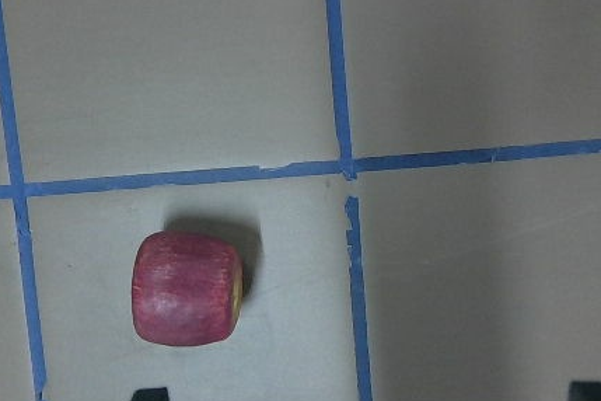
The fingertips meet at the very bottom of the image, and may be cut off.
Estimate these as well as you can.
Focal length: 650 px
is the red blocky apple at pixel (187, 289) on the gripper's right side no
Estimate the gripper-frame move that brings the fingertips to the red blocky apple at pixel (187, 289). left by 3.7 in / down by 1.9 in / forward by 9.5 in
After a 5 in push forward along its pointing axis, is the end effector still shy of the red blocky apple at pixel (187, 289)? yes
